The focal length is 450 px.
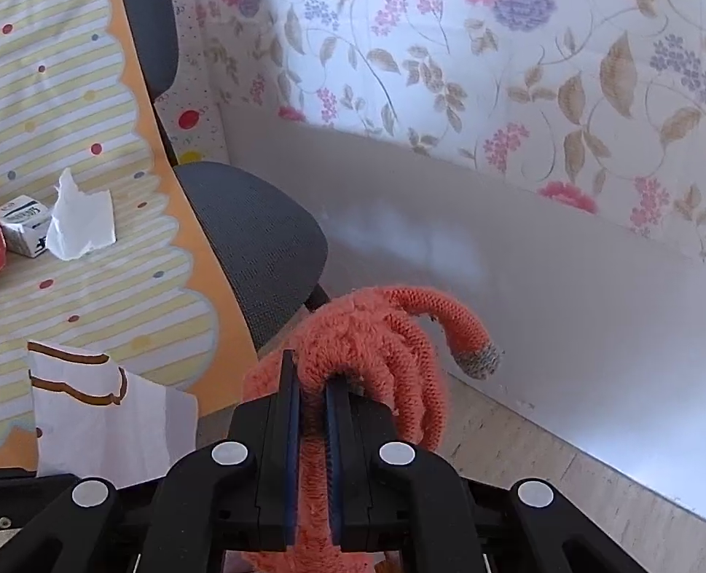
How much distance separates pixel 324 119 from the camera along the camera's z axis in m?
0.701

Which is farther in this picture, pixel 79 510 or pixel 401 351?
pixel 401 351

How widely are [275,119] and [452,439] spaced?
65.5cm

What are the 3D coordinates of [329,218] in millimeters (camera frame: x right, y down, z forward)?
(-43, -127, 839)

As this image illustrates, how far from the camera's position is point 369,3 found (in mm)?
514

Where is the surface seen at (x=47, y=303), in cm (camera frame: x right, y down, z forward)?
(-25.9, 1.9, 31.9)

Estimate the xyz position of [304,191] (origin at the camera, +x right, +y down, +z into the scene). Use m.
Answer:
(-0.093, -0.184, 0.849)

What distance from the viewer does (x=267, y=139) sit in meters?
0.839

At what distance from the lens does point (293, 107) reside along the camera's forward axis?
0.738 metres

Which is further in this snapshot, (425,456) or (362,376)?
(362,376)

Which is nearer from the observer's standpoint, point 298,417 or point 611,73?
point 298,417

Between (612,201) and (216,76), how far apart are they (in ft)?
2.619

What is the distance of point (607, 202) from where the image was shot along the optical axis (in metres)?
0.445

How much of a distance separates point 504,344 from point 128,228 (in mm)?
560

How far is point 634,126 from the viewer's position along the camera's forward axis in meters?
0.376

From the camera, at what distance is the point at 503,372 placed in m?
0.714

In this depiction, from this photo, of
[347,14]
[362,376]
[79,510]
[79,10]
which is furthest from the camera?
[347,14]

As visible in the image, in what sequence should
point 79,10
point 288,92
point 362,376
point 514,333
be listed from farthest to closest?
point 288,92 > point 514,333 > point 79,10 > point 362,376

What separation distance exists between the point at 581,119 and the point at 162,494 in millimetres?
497

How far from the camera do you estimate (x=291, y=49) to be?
26.04 inches

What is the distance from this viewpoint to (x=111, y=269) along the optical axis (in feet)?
1.153

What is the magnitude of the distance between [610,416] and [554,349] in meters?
0.148

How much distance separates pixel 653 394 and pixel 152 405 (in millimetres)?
614
